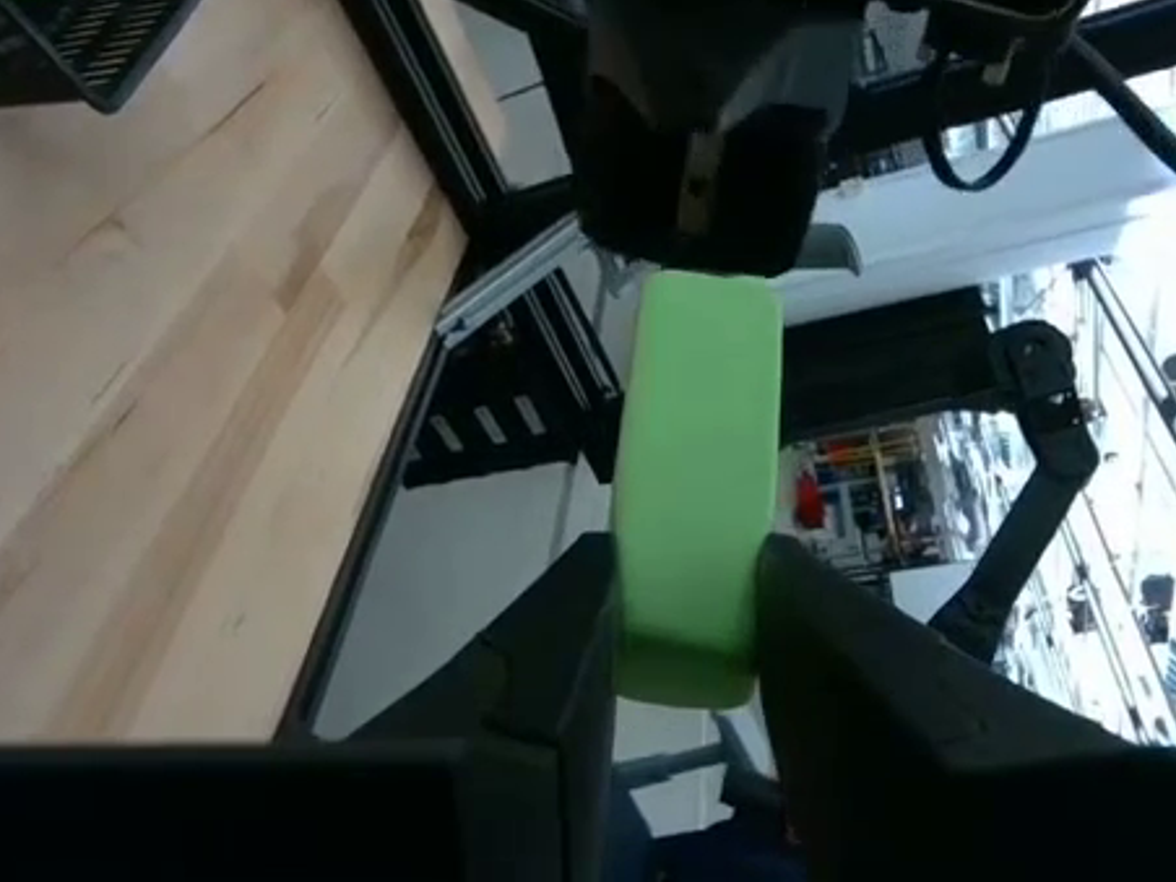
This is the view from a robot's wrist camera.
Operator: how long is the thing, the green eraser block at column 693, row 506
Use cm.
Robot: 5.9
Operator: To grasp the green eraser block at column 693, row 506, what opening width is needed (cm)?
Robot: 2.0
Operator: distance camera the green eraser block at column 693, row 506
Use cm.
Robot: 10.6
